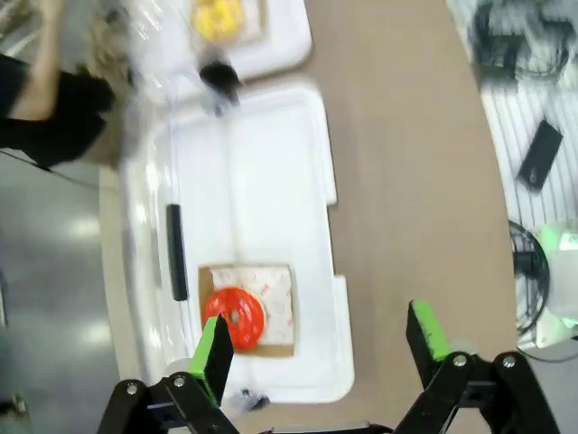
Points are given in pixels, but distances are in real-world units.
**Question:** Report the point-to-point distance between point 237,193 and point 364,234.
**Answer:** 0.199 m.

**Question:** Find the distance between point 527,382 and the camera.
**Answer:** 0.069 m.

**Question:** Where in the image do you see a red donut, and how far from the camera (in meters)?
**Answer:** 235,316, 0.458 m

